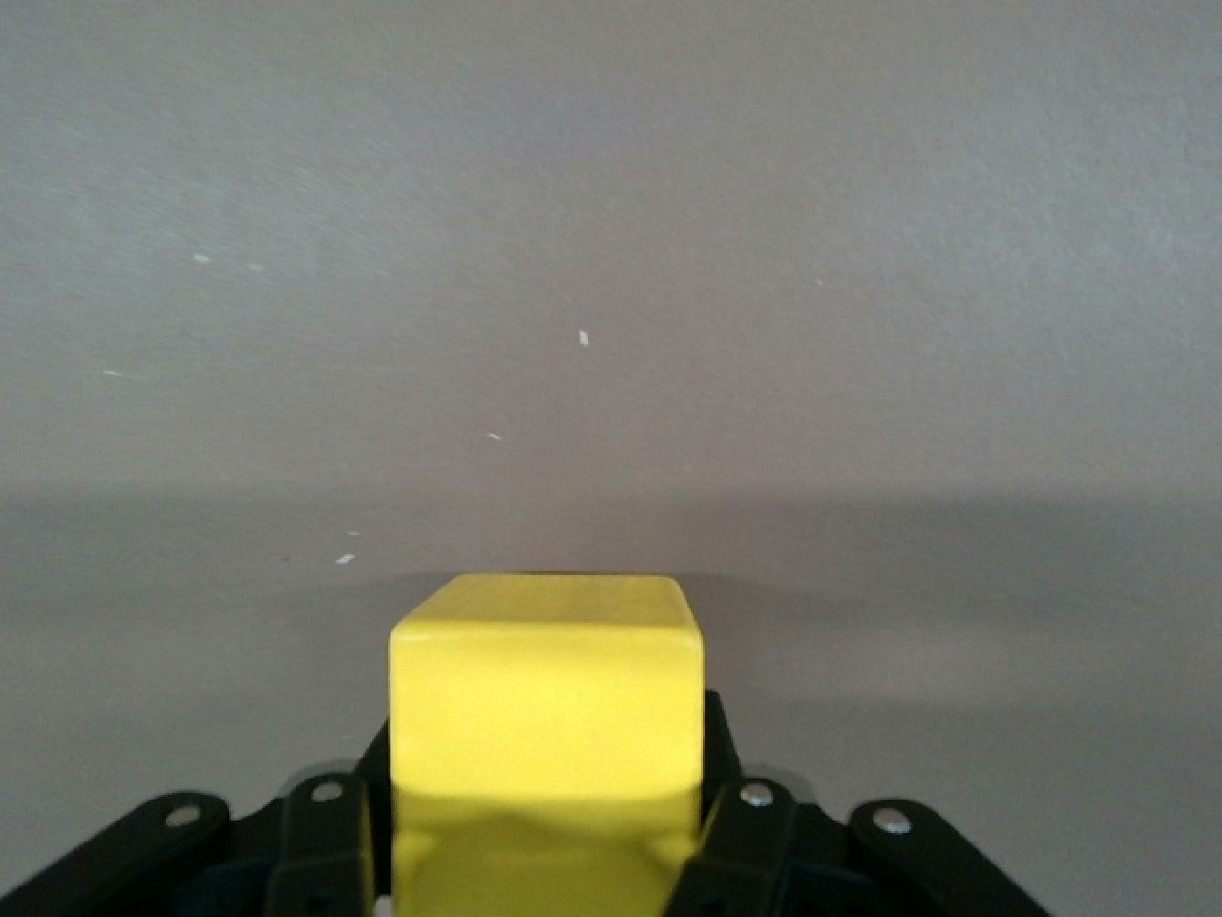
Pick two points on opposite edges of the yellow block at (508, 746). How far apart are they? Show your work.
Real span ≈ 4.8 cm
Edges: (392, 746), (701, 746)
Span in pixels = 701 - 392 = 309 px
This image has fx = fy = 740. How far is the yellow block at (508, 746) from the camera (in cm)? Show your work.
Depth = focal length × real span / span in pixels = 740 × 4.8 / 309 = 11.5 cm
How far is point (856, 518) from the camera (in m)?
0.175
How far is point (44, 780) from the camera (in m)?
0.187
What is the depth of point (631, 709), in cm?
11.4
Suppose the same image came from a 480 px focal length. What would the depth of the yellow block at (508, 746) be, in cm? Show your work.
Depth = focal length × real span / span in pixels = 480 × 4.8 / 309 = 7.5 cm
